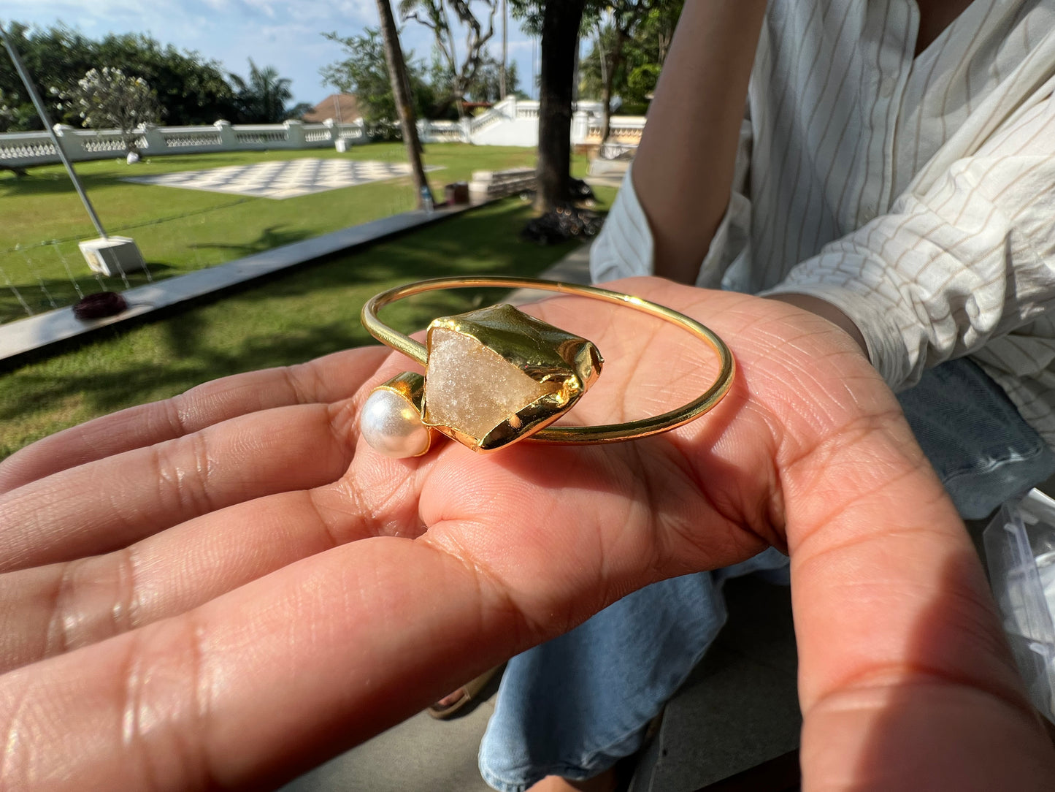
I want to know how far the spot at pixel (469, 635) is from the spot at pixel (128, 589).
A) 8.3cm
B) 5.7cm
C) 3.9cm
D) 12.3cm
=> B
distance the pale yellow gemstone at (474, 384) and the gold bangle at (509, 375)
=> 0.7cm
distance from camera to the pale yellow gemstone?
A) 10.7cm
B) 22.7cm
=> A
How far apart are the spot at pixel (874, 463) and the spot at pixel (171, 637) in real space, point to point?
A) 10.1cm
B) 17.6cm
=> A
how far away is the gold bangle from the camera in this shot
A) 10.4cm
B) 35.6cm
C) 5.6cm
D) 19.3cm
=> A
